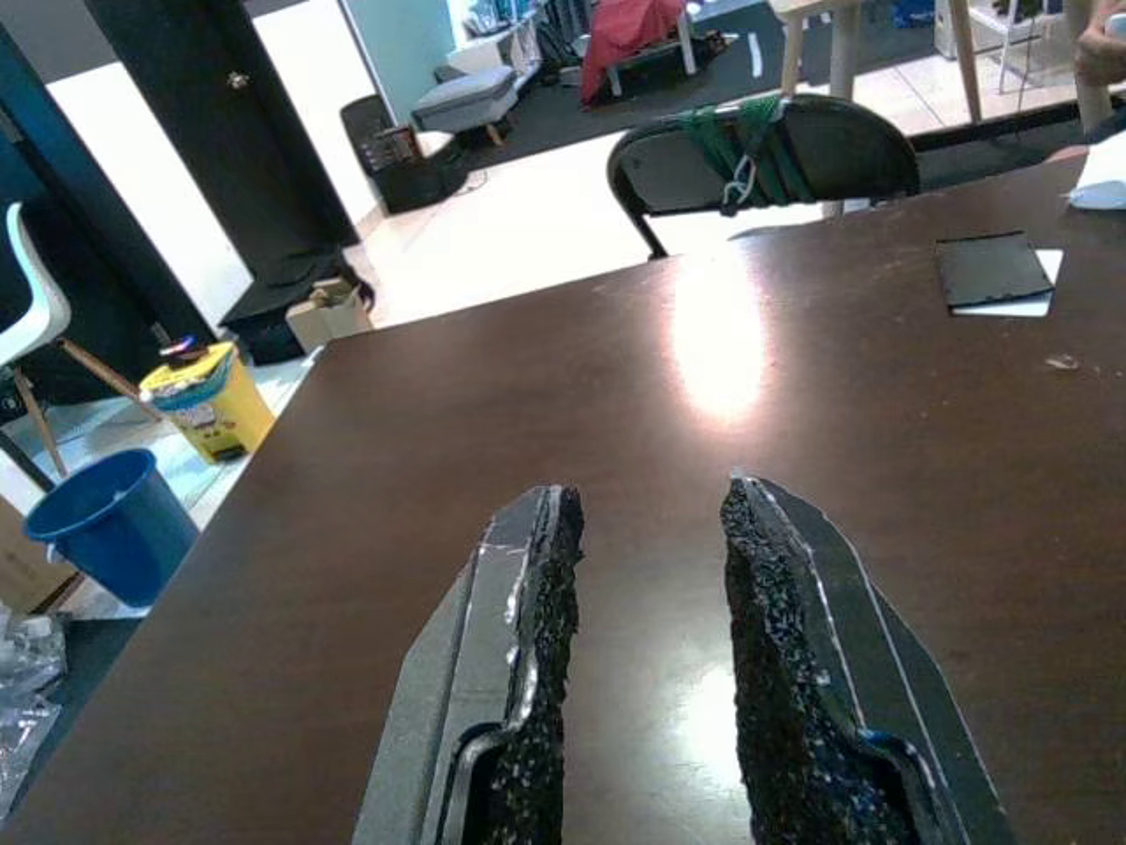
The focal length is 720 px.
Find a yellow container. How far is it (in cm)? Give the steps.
Pixel: (208, 395)
Opposite edges: (185, 365), (236, 455)
Size in the image = √((236 − 185)² + (455 − 365)²) = 103 px
Real size ≈ 22.6 cm
Depth = focal length × real size / size in the image = 720 × 22.6 / 103 = 158.0 cm
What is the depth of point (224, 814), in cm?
31.3
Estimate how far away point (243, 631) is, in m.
0.405
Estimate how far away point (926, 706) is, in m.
0.067
